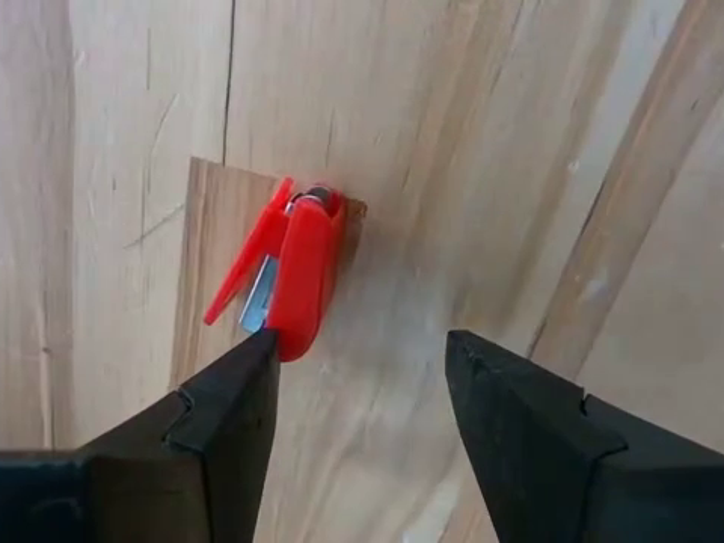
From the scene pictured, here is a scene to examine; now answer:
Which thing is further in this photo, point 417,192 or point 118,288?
point 118,288

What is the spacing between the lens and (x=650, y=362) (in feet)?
0.372

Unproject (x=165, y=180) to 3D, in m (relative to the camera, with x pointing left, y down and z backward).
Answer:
(0.048, -0.022, -0.115)

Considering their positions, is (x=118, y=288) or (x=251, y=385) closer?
(x=251, y=385)

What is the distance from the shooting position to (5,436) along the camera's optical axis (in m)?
0.159

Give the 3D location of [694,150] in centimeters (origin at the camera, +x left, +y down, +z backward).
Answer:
(-6.2, -2.3, -9.7)

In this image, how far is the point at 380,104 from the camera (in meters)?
0.102

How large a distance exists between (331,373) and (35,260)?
0.089 m

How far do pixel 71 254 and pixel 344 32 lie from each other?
3.62 inches

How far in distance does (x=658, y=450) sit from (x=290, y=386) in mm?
89

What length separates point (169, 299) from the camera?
0.127 m

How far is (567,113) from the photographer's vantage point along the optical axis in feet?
0.320

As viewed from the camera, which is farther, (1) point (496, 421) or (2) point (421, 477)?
(2) point (421, 477)

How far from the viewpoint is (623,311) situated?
110 millimetres

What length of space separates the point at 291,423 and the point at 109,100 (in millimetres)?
95

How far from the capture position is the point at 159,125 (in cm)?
11.0

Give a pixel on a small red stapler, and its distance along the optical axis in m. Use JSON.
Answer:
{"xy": [291, 275], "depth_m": 0.102}

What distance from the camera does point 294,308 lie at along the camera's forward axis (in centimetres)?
10.3
